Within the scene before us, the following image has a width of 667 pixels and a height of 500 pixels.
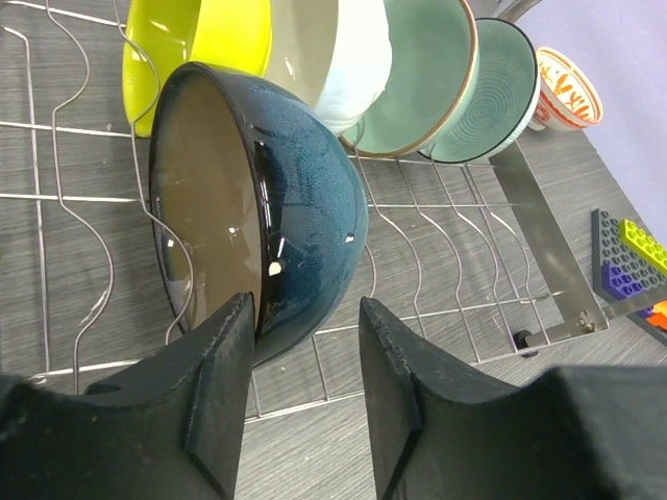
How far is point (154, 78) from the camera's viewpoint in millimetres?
256

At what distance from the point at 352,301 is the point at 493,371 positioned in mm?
135

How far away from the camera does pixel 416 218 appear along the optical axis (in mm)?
398

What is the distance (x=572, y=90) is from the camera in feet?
1.927

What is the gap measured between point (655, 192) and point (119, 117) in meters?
0.671

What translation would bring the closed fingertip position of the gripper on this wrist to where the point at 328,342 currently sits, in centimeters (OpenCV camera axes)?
(0.6, 4.3, 15.1)

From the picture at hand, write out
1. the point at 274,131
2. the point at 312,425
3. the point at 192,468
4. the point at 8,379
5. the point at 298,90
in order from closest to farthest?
1. the point at 8,379
2. the point at 192,468
3. the point at 274,131
4. the point at 298,90
5. the point at 312,425

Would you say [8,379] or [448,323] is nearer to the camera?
[8,379]

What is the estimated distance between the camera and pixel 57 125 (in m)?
0.271

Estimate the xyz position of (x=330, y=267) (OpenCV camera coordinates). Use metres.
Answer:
(-0.001, 0.006, 0.150)

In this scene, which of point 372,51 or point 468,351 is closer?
point 372,51

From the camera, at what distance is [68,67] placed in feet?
0.954

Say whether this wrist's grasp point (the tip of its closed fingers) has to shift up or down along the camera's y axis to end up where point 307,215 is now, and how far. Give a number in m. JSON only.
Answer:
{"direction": "up", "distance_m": 0.030}

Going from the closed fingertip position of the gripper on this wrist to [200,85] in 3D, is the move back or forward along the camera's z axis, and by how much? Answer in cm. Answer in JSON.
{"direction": "forward", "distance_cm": 3.1}

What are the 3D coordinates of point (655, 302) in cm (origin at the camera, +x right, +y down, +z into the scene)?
(21.6, 3.6, 31.0)

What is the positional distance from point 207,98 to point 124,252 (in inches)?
4.74

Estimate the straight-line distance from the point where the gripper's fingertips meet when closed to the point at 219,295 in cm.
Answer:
7.5

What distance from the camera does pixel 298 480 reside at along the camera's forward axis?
0.251 meters

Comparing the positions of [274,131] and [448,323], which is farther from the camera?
[448,323]

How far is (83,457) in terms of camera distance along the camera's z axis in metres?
0.043

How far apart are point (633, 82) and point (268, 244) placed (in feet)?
2.251

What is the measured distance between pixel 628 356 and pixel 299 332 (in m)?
0.448

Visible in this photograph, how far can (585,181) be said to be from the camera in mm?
591

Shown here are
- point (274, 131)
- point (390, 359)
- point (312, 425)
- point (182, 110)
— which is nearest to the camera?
point (390, 359)

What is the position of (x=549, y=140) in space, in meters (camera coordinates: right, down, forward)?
(0.281, -0.143, 0.596)

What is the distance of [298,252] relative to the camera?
0.456 feet
